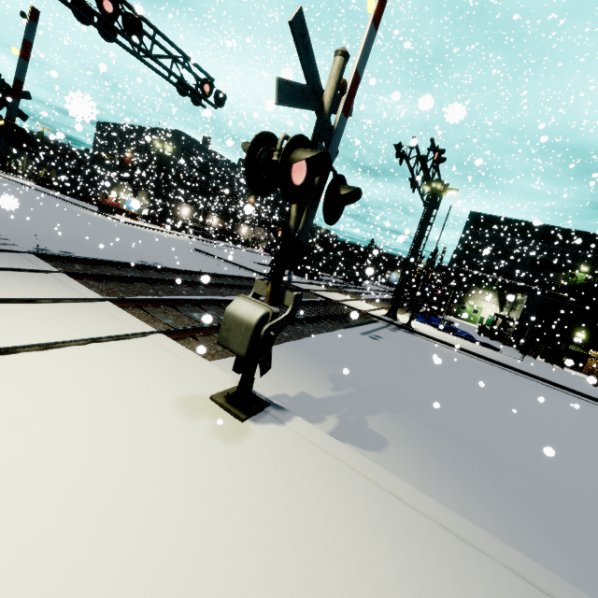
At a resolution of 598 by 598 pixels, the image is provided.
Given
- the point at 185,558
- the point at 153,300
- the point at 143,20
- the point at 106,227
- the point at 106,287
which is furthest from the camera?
the point at 106,227

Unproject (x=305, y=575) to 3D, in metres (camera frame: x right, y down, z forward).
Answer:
(0.05, 2.30, 2.49)

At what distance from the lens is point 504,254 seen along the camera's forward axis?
4078 cm

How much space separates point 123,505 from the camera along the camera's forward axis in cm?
261

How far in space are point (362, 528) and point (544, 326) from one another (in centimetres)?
3097

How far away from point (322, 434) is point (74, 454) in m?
3.02

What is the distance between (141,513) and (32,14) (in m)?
15.0

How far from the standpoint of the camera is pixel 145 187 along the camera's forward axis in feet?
160

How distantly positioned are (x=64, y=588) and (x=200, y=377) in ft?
10.5

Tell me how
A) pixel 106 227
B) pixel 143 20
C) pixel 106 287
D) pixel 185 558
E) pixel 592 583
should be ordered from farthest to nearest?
1. pixel 106 227
2. pixel 143 20
3. pixel 106 287
4. pixel 592 583
5. pixel 185 558

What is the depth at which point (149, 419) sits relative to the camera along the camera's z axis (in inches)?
147

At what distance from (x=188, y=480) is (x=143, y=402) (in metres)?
1.44

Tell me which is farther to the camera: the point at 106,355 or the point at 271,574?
the point at 106,355

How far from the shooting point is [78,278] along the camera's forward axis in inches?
343

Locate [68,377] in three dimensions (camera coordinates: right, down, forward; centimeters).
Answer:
(-312, 107, 405)

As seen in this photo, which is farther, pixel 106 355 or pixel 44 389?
pixel 106 355

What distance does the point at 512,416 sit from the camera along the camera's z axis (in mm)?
8914

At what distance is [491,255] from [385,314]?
30.3 meters

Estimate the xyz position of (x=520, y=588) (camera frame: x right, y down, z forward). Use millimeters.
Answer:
(2215, 2886, 2984)

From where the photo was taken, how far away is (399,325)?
18.8m

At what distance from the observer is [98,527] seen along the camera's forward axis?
2.38 metres

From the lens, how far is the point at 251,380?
14.9 ft

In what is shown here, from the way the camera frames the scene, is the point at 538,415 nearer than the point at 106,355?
No
